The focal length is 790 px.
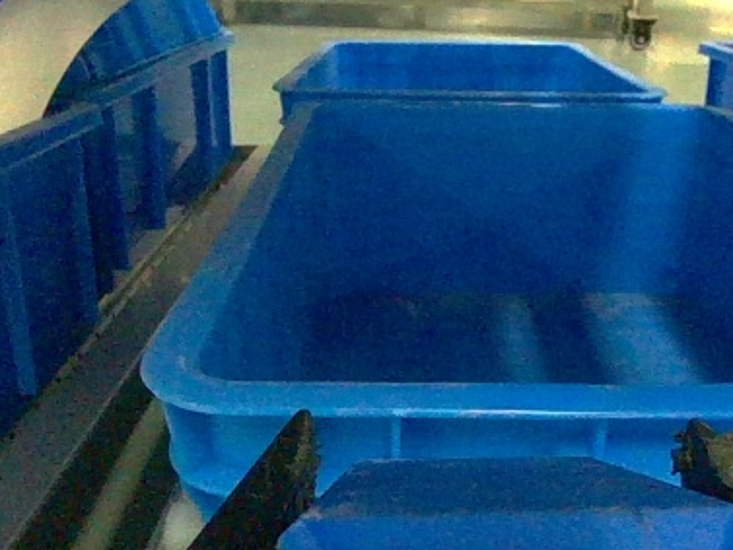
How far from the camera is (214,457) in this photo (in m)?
0.21

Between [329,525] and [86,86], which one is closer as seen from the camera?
[329,525]

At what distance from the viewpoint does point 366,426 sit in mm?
199

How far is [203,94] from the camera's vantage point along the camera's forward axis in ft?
3.03

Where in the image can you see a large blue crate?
[578,399]

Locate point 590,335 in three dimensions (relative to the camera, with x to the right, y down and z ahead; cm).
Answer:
(16.6, 4.5, 56.9)

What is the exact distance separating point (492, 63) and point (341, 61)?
0.20 m

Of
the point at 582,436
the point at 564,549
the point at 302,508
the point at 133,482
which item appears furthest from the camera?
the point at 133,482

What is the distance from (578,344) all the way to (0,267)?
14.84 inches

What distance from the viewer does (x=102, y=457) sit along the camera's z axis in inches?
17.78

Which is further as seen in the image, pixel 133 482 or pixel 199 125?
pixel 199 125

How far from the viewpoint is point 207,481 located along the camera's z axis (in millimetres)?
212

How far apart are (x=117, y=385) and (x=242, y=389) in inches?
12.39

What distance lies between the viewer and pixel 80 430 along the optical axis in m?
0.45

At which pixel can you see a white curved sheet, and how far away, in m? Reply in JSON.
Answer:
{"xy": [34, 41], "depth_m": 0.549}

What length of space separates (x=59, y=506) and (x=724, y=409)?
335 mm

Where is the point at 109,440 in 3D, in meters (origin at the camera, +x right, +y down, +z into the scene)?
(-0.146, 0.095, 0.464)

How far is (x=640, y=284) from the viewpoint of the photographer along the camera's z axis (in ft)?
2.04

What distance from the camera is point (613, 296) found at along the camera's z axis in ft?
2.04
